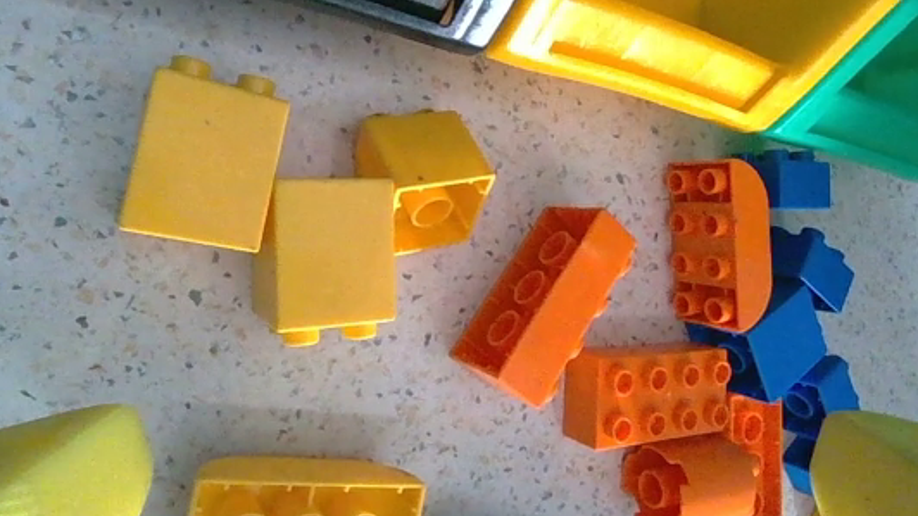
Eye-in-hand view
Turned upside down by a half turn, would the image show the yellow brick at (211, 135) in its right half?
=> yes
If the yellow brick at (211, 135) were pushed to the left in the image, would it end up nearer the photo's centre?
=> no
